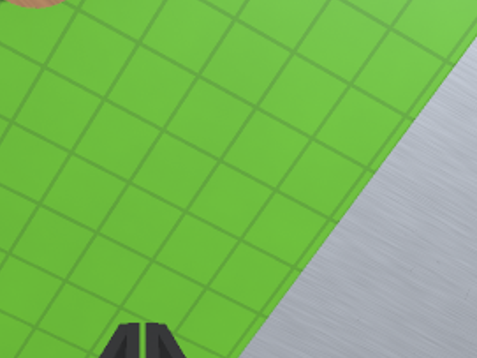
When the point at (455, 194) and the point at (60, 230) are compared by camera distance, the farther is the point at (455, 194).
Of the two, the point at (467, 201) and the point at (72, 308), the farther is the point at (467, 201).
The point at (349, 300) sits 1526 mm from the camera.
